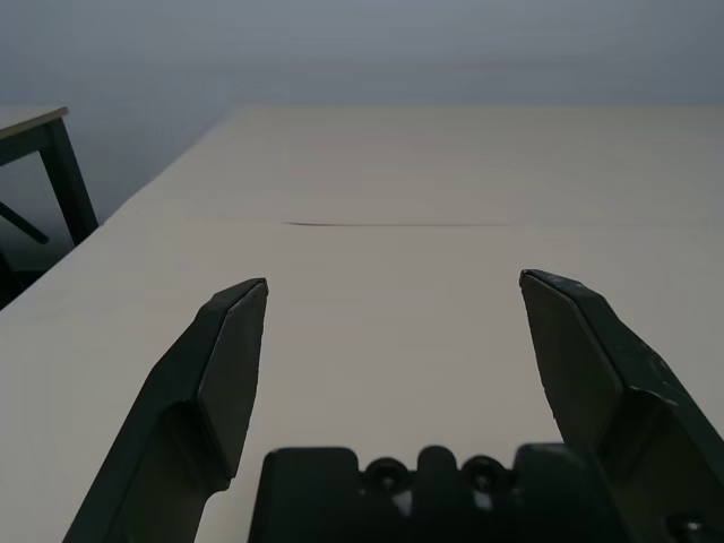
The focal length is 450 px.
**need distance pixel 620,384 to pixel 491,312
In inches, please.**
9.7 inches.

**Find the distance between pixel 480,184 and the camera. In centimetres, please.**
53.2 centimetres.

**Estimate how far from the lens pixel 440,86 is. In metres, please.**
0.805 metres.

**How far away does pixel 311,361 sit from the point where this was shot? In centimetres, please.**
27.8 centimetres.

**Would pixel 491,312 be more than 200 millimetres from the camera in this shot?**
Yes.

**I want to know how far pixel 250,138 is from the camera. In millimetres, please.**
721 millimetres.

